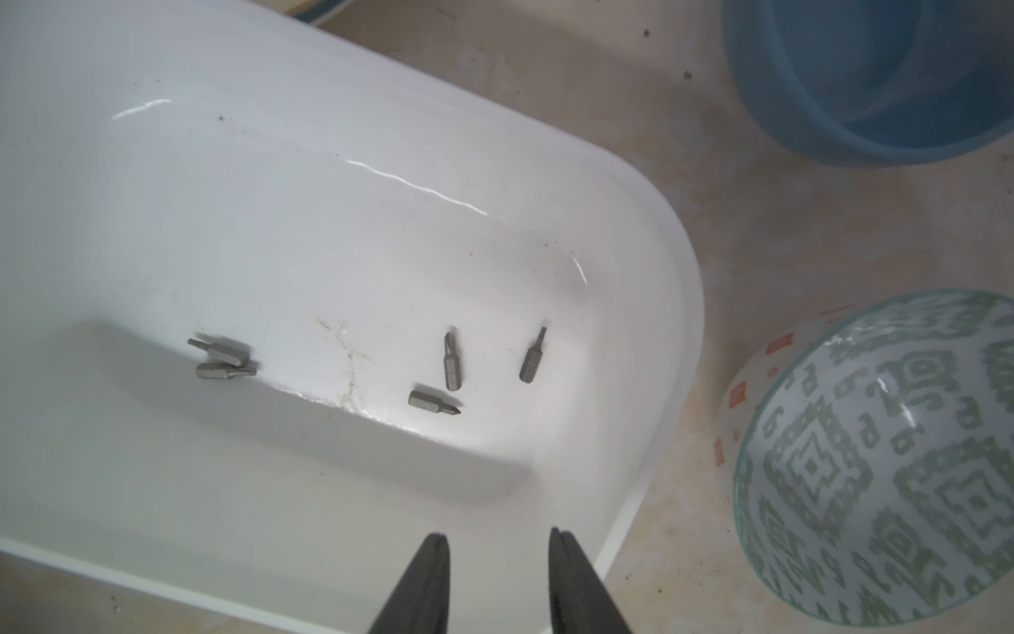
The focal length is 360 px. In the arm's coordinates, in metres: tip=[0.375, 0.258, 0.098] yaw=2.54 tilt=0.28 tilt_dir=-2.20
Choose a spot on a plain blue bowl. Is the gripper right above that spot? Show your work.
Plain blue bowl: pixel (871, 82)
Going straight down, the gripper lands at: (511, 413)
Error right in the image ≈ 0.145 m
Error up in the image ≈ 0.135 m
Image right, in the arm's axes = (cos(yaw), sin(yaw)) = (cos(2.54), sin(2.54)) = (-0.824, 0.566)
Image up, in the arm's axes = (-sin(yaw), cos(yaw)) = (-0.566, -0.824)
Move = error right * image right + error up * image up = 0.145 * (-0.824, 0.566) + 0.135 * (-0.566, -0.824) = (-0.196, -0.029) m
Target = tip + move = (0.375, 0.258) + (-0.196, -0.029) = (0.179, 0.229) m
Length of the move = sqrt((-0.196)^2 + (-0.029)^2) = 0.198 m
Lined up (within 0.02 m)? 0.198 >= 0.02, so no
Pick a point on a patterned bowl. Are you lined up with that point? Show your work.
Patterned bowl: pixel (874, 485)
Going straight down, the gripper lands at: (511, 413)
Error right in the image ≈ 0.166 m
Error up in the image ≈ -0.026 m
Image right, in the arm's axes = (cos(yaw), sin(yaw)) = (cos(2.54), sin(2.54)) = (-0.824, 0.566)
Image up, in the arm's axes = (-sin(yaw), cos(yaw)) = (-0.566, -0.824)
Move = error right * image right + error up * image up = 0.166 * (-0.824, 0.566) + (-0.026) * (-0.566, -0.824) = (-0.122, 0.115) m
Target = tip + move = (0.375, 0.258) + (-0.122, 0.115) = (0.253, 0.373) m
Length of the move = sqrt((-0.122)^2 + 0.115^2) = 0.168 m
Lined up (within 0.02 m)? 0.168 >= 0.02, so no
